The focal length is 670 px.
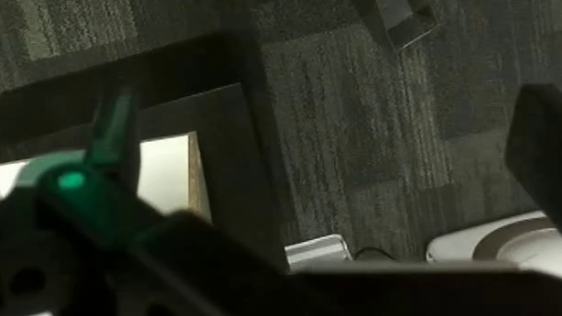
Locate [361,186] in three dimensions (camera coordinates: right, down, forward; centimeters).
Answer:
(16.5, 5.7, 145.2)

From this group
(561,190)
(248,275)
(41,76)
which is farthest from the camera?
(41,76)

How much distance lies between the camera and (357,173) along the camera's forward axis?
1.44 m

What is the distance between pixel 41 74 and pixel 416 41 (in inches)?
29.16

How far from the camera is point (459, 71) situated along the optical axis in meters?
1.41

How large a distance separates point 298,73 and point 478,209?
490mm

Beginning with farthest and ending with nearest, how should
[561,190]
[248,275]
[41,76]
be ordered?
[41,76]
[561,190]
[248,275]

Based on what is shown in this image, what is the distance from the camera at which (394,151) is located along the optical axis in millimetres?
1441

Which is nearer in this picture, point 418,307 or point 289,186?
point 418,307

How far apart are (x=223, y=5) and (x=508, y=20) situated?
576 millimetres

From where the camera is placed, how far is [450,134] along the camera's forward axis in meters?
1.45

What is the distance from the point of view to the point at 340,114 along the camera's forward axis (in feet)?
4.59

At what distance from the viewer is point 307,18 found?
1.33 meters

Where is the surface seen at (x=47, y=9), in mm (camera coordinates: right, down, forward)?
(-454, -287, 1246)

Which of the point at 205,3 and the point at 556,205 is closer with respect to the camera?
the point at 556,205

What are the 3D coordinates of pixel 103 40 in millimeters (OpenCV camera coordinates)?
(-349, -230, 1282)

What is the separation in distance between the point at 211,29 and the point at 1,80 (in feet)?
1.41

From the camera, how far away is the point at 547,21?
141.0cm

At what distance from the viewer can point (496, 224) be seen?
1.51 metres

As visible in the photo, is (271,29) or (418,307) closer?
(418,307)

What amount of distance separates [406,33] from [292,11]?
22.9cm

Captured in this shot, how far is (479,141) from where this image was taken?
4.795 feet

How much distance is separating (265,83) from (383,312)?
1279 mm
